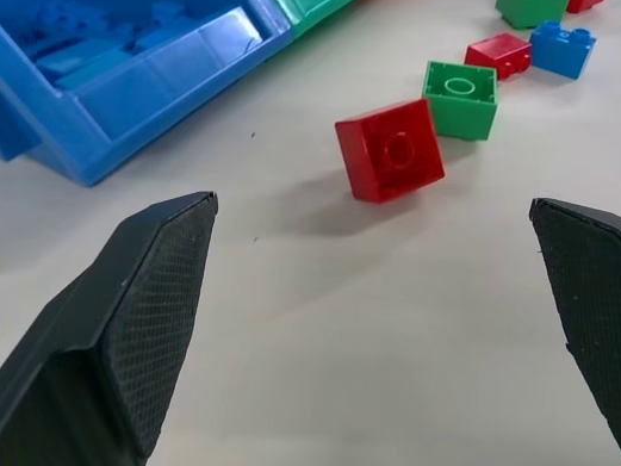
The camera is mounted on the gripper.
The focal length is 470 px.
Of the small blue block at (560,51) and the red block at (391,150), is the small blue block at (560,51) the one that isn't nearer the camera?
Yes.

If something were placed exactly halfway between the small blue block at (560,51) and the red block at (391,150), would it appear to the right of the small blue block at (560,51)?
No.

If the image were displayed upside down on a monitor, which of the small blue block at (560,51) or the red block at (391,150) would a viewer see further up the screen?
The red block.

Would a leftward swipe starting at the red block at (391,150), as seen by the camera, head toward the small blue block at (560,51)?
No.

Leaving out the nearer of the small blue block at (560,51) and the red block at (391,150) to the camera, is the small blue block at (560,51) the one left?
Yes.

